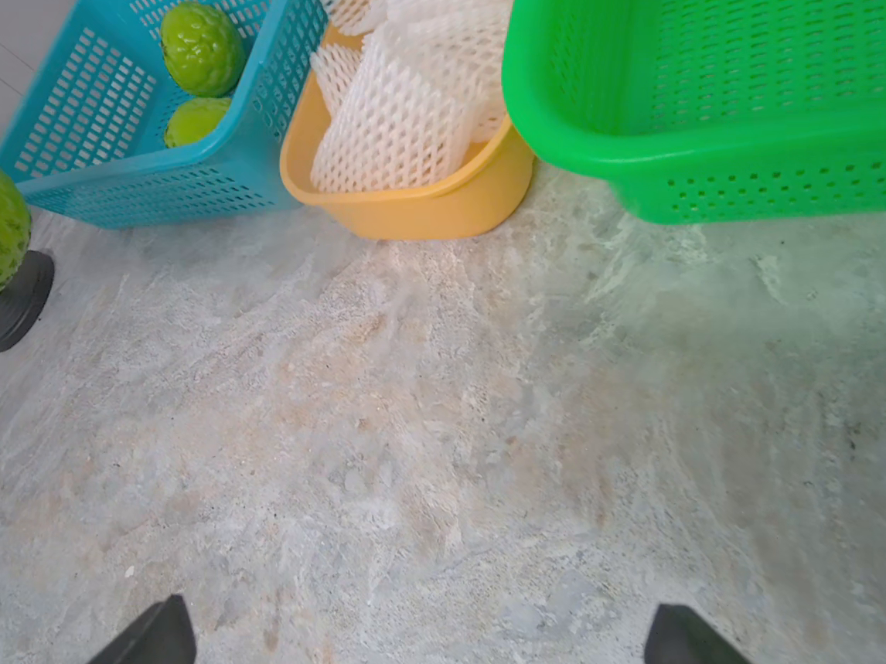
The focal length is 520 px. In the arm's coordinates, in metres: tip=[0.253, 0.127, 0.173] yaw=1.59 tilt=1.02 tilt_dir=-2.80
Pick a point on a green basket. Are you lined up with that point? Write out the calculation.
Green basket: at (812, 26)
Going straight down, the gripper lands at: (595, 624)
Gap right in the picture: about 0.152 m
Gap up in the picture: about 0.258 m
Picture right, in the arm's axes = (cos(yaw), sin(yaw)) = (cos(1.59), sin(1.59)) = (-0.019, 1.000)
Picture up, in the arm's axes = (-sin(yaw), cos(yaw)) = (-1.000, -0.019)
Move = gap right * picture right + gap up * picture up = 0.152 * (-0.019, 1.000) + 0.258 * (-1.000, -0.019) = (-0.261, 0.147) m
New position = tip + move = (0.253, 0.127) + (-0.261, 0.147) = (-0.008, 0.274) m
Length of the move = sqrt((-0.261)^2 + 0.147^2) = 0.300 m
Lined up (within 0.02 m)? 0.300 >= 0.02, so no
